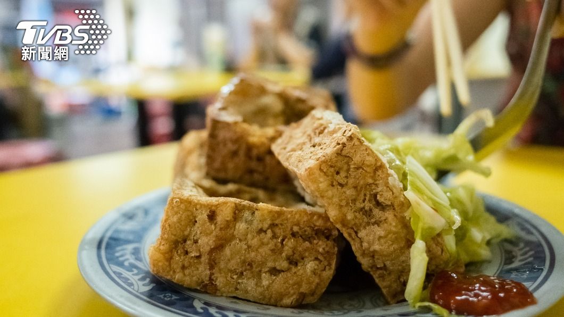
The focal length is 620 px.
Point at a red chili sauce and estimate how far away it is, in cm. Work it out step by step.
Position in the image: (478, 293)
Opposite edges: (430, 290), (535, 299)
Span in pixels = √((535 - 430)² + (299 - 290)²) = 105 px
True span ≈ 3.1 cm
Depth = focal length · true span / span in pixels = 620 · 3.1 / 105 = 18.3 cm
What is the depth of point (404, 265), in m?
0.198
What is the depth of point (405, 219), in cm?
19.5
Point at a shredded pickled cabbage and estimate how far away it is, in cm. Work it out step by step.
Position in the image: (440, 199)
Opposite edges: (431, 139), (447, 315)
Span in pixels = √((447 - 431)² + (315 - 139)²) = 177 px
True span ≈ 6.2 cm
Depth = focal length · true span / span in pixels = 620 · 6.2 / 177 = 21.7 cm
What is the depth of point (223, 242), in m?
0.200
